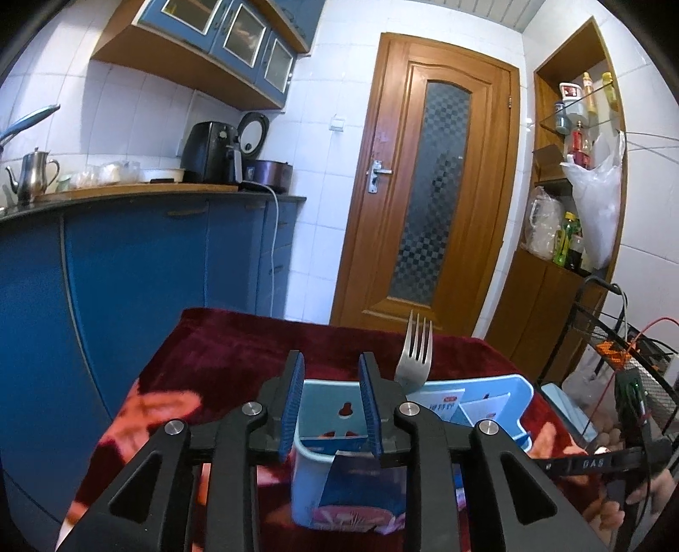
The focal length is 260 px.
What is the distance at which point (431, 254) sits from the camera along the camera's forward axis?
1337 millimetres

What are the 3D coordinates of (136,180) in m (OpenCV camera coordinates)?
(-0.661, -0.370, 0.637)

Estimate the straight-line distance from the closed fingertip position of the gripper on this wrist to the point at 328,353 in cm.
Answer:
24.6

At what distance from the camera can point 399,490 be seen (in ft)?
0.35

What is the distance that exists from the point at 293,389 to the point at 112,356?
62.0 cm

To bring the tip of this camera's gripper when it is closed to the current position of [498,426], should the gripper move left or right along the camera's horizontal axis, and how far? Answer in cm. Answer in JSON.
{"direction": "right", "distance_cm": 5.1}

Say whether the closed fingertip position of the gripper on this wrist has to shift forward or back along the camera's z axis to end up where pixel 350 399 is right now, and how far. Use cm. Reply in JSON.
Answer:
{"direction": "forward", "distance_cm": 3.3}

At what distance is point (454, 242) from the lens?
128.7 centimetres

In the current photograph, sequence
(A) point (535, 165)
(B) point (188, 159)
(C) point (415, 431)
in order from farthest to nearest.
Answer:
(A) point (535, 165) → (B) point (188, 159) → (C) point (415, 431)

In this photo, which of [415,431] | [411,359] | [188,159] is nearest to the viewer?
[415,431]

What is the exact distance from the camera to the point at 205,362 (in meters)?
0.29

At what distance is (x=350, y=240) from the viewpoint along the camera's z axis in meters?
1.40

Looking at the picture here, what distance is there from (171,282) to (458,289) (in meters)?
1.35

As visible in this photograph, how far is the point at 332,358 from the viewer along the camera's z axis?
359 mm

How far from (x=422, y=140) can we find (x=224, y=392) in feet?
4.59

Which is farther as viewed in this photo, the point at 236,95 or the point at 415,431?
the point at 236,95

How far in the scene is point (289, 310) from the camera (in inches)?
64.24

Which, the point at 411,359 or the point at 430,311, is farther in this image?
the point at 430,311

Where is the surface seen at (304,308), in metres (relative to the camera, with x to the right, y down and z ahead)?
(-0.178, 0.110, 1.607)

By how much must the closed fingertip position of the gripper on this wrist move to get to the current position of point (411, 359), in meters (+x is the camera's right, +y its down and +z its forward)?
(0.052, 0.012, 0.036)

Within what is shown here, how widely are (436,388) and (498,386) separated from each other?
0.226ft

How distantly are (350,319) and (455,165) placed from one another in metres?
1.05

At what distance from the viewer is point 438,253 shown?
1.33 m

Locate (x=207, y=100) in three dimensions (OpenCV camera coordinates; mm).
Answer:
(-657, -991, 981)

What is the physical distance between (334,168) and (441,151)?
1.923 ft

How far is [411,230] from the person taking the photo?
1.32 m
